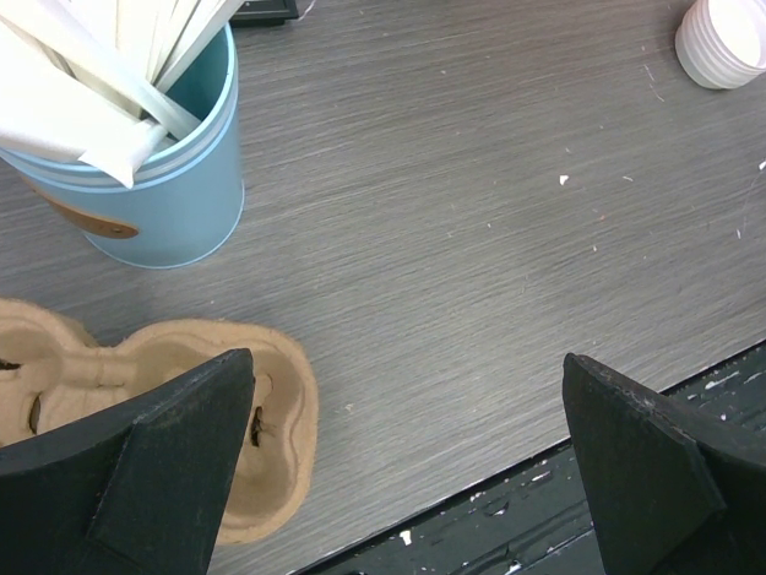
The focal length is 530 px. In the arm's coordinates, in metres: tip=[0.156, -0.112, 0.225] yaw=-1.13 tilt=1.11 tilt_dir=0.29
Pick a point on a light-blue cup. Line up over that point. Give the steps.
Light-blue cup: pixel (161, 223)
Where the gripper would land: (316, 391)
Gap right in the image ≈ -0.090 m
Gap up in the image ≈ 0.077 m
Image right, in the arm's axes = (cos(yaw), sin(yaw)) = (cos(-1.13), sin(-1.13)) = (0.427, -0.904)
Image up, in the arm's axes = (-sin(yaw), cos(yaw)) = (0.904, 0.427)
Move = gap right · image right + gap up · image up = -0.090 · (0.427, -0.904) + 0.077 · (0.904, 0.427) = (0.031, 0.114) m
Target = tip + move = (0.156, -0.112) + (0.031, 0.114) = (0.187, 0.002) m
Length of the move = √(0.031² + 0.114²) = 0.118 m
Already lined up (within 0.02 m)? 0.118 ≥ 0.02, so no
